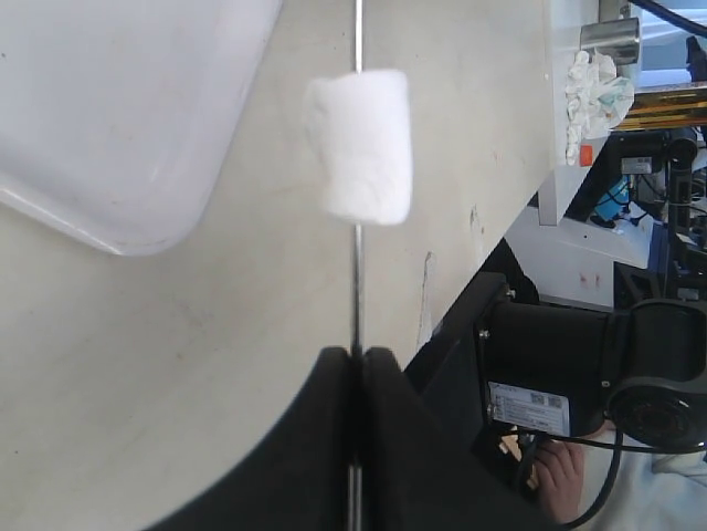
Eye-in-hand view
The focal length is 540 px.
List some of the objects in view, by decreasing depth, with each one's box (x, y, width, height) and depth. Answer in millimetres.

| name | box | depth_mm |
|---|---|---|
| crumpled white tissue | [566, 51, 69, 114] | 889 |
| metal cylinder | [580, 18, 61, 47] | 852 |
| white plastic tray | [0, 0, 282, 254] | 179 |

